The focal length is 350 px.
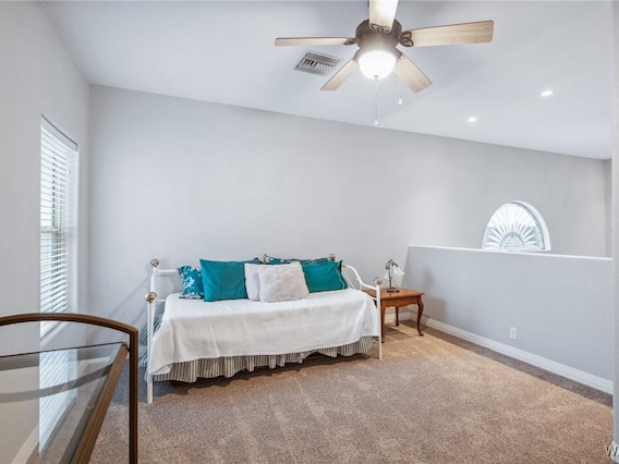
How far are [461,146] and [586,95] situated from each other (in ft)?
5.95

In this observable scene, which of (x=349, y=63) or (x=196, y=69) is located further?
(x=196, y=69)

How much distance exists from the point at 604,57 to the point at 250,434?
3.83 m

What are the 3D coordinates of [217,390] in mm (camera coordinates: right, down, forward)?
(-723, 1248, 2746)

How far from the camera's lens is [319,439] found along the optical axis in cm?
207

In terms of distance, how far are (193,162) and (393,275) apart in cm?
282

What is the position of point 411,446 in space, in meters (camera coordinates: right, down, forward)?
(0.59, 1.24, 1.99)

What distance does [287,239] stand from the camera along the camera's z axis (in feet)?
13.7

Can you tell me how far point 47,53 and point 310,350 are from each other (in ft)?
9.71

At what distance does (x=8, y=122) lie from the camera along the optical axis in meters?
1.84

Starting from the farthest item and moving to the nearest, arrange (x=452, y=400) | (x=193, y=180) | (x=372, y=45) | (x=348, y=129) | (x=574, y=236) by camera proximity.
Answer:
(x=574, y=236), (x=348, y=129), (x=193, y=180), (x=452, y=400), (x=372, y=45)

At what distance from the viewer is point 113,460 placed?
6.32 ft

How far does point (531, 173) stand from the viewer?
580 centimetres

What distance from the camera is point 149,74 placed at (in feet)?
10.4

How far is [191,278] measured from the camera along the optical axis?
3.48 metres

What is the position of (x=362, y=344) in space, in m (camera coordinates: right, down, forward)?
(0.52, 1.10, 3.37)

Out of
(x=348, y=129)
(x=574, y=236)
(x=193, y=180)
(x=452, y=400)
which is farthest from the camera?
(x=574, y=236)

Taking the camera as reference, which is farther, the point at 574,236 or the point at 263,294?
the point at 574,236

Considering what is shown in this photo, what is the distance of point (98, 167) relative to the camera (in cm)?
344

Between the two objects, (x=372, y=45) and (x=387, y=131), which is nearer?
(x=372, y=45)

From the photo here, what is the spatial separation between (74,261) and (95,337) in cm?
81

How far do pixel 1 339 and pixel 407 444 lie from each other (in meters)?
2.21

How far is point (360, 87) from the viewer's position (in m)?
3.41
